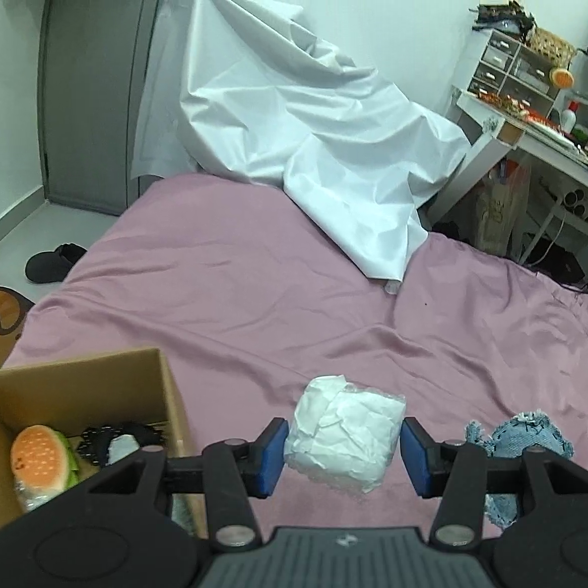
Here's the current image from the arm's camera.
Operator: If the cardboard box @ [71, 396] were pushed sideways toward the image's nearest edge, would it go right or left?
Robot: left
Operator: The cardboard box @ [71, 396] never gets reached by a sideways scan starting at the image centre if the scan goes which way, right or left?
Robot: right
